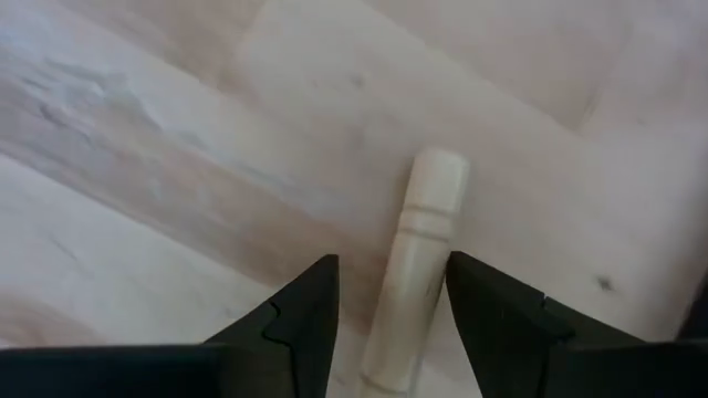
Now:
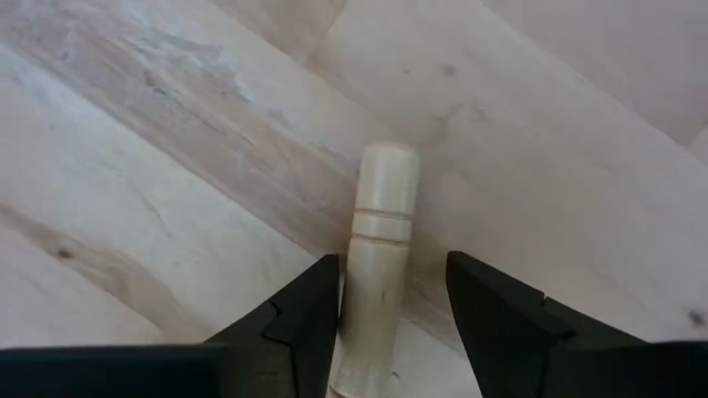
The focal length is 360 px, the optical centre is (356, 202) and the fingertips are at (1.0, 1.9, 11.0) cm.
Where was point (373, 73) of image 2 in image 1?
[284, 89]
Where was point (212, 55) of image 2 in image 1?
[115, 84]
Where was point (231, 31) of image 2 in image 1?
[133, 58]
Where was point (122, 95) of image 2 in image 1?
[18, 133]
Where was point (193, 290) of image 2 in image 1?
[120, 327]
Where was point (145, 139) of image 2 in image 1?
[50, 177]
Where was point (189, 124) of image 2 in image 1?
[97, 156]
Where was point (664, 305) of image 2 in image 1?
[577, 275]
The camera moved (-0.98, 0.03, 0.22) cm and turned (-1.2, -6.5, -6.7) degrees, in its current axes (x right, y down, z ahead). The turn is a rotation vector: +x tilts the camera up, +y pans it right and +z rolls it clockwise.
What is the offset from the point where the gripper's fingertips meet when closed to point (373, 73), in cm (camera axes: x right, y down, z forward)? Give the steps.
Same point in image 1: (284, 89)
Lens distortion: small
With the camera's turn undone = (284, 89) rotated by (1.2, 6.5, 6.7) degrees = (339, 77)
Shift in x = 339 − 373 = -34 px
Pixels from centre = 339 − 356 = -17 px
Depth = (focal length × move right − pixels from centre × move ahead) ÷ shift = (360 × (-0.98) − (-17) × 0.22) ÷ (-34) = (-352.8 − (-3.74)) ÷ (-34) = -349.06 ÷ (-34) = 10.3 cm
Right of the camera = (x − centre x) × depth ÷ focal length = (373 − 356) × 10.3 ÷ 360 = 0.5 cm
Down from the camera = (y − centre y) × depth ÷ focal length = (73 − 202) × 10.3 ÷ 360 = -3.7 cm
From the fingertips = (right, down, depth) − fingertips = (0.5, -3.7, 10.3) − (1.0, 1.9, 11.0) = (-0.5, -5.6, -0.7) cm
Would the fingertips close on that exact spot? no
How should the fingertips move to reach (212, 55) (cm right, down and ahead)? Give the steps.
Same point in image 1: (115, 84)
Lens distortion: small
With the camera's turn undone = (115, 84) rotated by (1.2, 6.5, 6.7) degrees = (183, 60)
Shift in x = 183 − 212 = -29 px
Pixels from centre = 183 − 356 = -173 px
Depth = (focal length × move right − pixels from centre × move ahead) ÷ shift = (360 × (-0.98) − (-173) × 0.22) ÷ (-29) = (-352.8 − (-38.06)) ÷ (-29) = -314.74 ÷ (-29) = 10.9 cm
Right of the camera = (x − centre x) × depth ÷ focal length = (212 − 356) × 10.9 ÷ 360 = -4.4 cm
Down from the camera = (y − centre y) × depth ÷ focal length = (55 − 202) × 10.9 ÷ 360 = -4.5 cm
From the fingertips = (right, down, depth) − fingertips = (-4.4, -4.5, 10.9) − (1.0, 1.9, 11.0) = (-5.4, -6.4, -0.1) cm
Would the fingertips close on that exact spot? no
